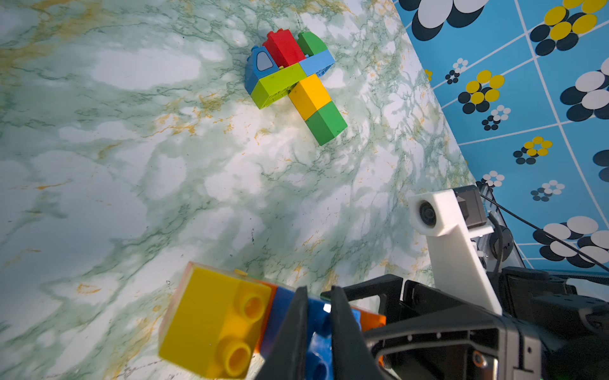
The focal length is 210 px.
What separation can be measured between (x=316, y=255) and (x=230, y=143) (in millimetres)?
155

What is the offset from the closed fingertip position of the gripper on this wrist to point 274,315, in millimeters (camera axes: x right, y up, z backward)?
(-19, -10, -4)

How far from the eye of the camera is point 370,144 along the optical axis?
35.3cm

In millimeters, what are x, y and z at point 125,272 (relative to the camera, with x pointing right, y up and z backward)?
(-143, -67, -162)

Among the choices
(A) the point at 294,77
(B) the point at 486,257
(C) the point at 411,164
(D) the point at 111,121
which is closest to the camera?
(D) the point at 111,121

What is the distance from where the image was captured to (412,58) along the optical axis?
50.7 cm

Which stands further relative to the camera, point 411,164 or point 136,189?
point 411,164

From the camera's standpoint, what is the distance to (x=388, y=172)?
0.363 meters

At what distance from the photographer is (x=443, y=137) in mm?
505

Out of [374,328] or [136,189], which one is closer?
[374,328]

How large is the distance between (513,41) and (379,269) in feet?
1.747

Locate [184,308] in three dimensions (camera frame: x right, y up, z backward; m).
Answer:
(-0.053, -0.050, -0.088)

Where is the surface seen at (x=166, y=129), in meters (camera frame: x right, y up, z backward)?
(-0.136, 0.043, -0.196)

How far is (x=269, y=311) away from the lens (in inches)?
3.97

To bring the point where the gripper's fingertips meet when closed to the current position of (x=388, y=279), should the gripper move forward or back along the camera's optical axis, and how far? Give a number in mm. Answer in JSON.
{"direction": "forward", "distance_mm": 94}

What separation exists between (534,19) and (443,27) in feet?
0.536

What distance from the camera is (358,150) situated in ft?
1.094

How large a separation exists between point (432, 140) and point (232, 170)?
43.6 cm

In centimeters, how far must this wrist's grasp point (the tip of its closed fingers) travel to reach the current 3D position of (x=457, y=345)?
8.8

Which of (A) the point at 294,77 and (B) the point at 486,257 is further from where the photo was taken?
(B) the point at 486,257

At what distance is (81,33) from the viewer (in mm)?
176

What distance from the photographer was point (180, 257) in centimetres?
18.2

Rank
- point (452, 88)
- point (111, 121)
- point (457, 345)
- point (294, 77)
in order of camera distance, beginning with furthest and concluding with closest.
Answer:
point (452, 88) > point (294, 77) > point (111, 121) > point (457, 345)

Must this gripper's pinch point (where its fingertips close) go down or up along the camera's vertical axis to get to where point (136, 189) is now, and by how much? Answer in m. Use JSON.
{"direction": "up", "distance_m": 0.042}

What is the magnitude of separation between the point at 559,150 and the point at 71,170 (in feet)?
2.614

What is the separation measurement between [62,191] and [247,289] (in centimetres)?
16.7

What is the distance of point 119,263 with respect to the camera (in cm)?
16.1
